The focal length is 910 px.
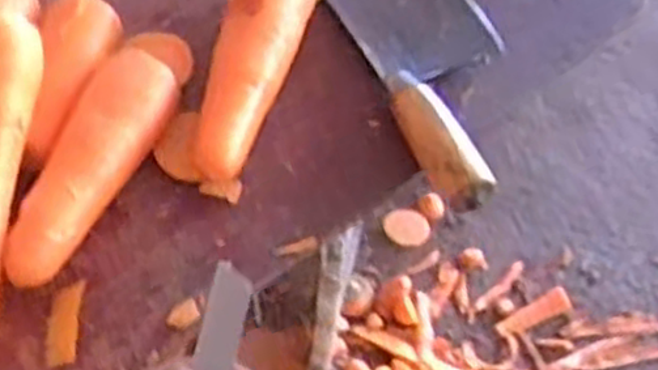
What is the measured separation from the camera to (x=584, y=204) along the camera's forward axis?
3.141ft

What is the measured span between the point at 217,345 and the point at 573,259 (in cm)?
57.0

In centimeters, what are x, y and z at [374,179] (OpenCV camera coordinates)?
(2.7, -0.3, 55.7)

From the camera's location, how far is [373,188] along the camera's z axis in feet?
1.82

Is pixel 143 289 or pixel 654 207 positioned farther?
pixel 654 207

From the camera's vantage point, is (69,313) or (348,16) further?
(348,16)

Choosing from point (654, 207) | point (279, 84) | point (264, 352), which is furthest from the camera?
point (654, 207)

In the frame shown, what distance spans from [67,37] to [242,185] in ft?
0.47

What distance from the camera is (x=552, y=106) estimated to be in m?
1.00

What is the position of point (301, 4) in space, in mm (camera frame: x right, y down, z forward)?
(-19, -115, 590)

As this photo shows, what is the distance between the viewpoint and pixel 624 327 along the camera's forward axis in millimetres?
885

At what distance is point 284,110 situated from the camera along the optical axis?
1.903 feet

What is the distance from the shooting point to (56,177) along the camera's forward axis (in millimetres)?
505

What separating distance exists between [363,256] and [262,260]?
39.0cm

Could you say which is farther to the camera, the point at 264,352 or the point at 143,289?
the point at 264,352

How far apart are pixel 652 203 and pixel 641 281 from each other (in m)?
0.10

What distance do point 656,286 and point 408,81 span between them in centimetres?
45.1

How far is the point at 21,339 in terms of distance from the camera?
1.616 ft

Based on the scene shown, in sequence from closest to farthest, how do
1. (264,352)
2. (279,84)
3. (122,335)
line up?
(122,335) < (279,84) < (264,352)

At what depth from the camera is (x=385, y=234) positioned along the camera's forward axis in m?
0.92

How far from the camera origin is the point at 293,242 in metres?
0.54

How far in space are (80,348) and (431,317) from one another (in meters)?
0.46

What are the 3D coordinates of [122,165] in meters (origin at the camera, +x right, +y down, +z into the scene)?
(-0.122, -0.012, 0.528)
